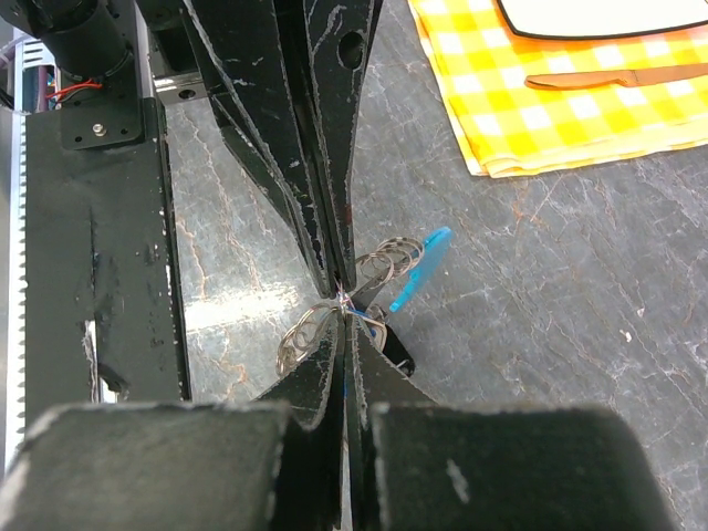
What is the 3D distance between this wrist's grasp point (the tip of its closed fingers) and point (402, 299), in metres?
0.20

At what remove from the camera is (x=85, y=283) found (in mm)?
348

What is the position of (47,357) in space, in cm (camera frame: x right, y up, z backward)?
(-23.4, -7.0, -32.9)

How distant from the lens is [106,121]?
1.280 feet

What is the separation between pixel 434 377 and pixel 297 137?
259mm

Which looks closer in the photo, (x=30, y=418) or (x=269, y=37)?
(x=269, y=37)

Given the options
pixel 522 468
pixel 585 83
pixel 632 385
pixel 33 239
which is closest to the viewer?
pixel 522 468

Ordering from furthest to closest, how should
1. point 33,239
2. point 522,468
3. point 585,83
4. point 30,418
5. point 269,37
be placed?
point 585,83 > point 33,239 > point 30,418 > point 269,37 > point 522,468

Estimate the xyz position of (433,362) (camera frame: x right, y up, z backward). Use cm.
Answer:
(6.3, -7.5, -33.9)

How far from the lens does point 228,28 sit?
10.0 centimetres

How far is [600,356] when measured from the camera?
34.4cm

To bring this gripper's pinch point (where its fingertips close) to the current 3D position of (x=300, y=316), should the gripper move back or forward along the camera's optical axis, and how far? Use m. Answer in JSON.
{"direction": "forward", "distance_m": 0.199}

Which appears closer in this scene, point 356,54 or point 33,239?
point 356,54

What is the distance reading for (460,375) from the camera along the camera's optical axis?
0.34 meters

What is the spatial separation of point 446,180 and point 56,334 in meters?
0.35

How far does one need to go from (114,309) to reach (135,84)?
0.21 metres

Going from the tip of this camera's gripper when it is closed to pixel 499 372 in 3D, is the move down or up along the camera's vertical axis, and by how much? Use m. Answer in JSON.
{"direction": "down", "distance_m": 0.062}

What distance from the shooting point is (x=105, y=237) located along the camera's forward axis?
36.2 centimetres

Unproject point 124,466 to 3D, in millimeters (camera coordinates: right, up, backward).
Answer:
(-17, -15, -31)

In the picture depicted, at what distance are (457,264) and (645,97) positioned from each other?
10.38 inches

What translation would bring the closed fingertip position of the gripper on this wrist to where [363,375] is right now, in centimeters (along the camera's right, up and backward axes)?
(0.4, -0.3, 5.5)

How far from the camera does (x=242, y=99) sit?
111mm

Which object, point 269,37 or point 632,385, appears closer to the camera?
point 269,37

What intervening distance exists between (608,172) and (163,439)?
455 mm

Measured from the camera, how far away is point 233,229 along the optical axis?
1.212 ft

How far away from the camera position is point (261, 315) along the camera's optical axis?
0.35 m

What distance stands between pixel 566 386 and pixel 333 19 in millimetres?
326
